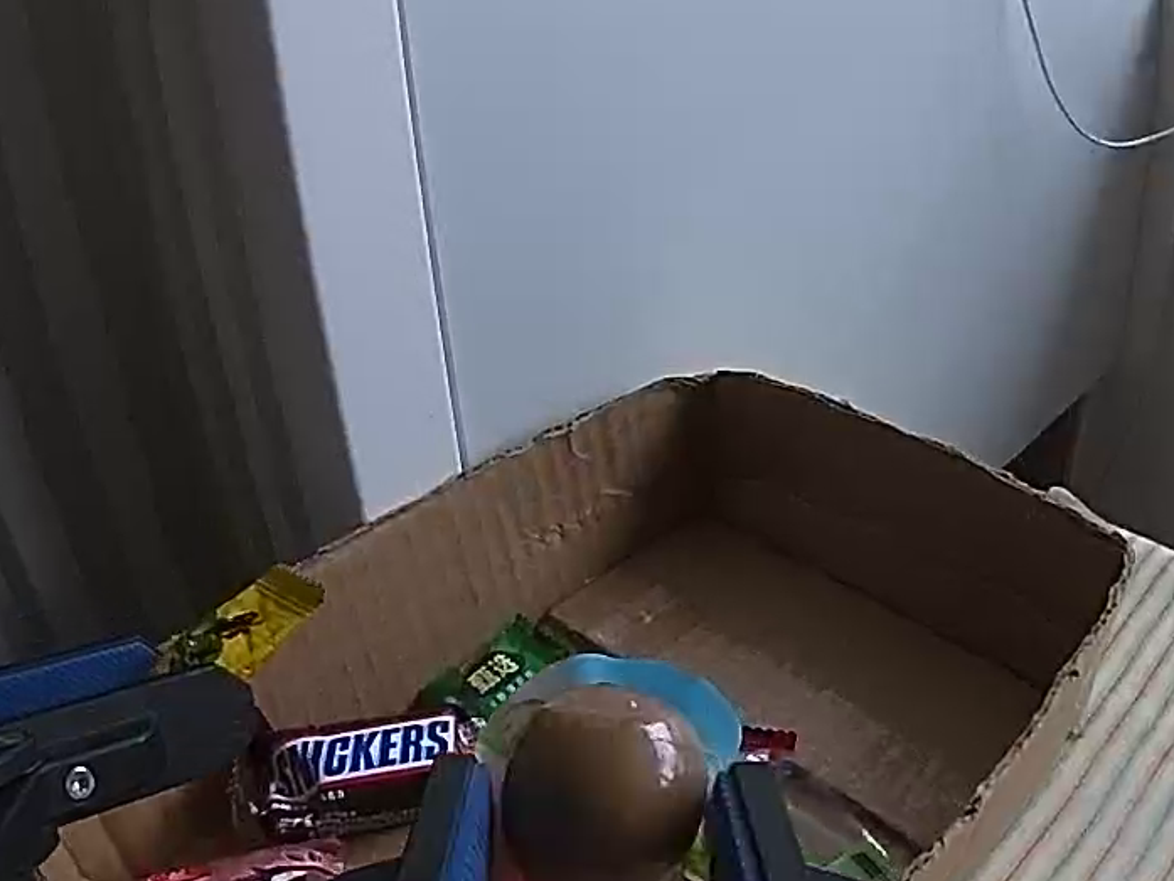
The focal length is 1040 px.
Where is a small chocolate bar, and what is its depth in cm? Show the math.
Pixel: (334, 780)
Edge pixels: (350, 725), (366, 828)
Span in pixels = sqrt((366 - 350)^2 + (828 - 725)^2) = 104 px
Actual span: about 2.7 cm
Distance from the camera = focal length * actual span / span in pixels = 1040 * 2.7 / 104 = 27.0 cm
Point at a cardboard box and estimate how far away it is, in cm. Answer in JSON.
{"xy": [878, 597], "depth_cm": 33.0}
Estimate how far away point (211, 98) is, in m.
0.242
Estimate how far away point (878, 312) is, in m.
0.454
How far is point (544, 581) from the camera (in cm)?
33.1
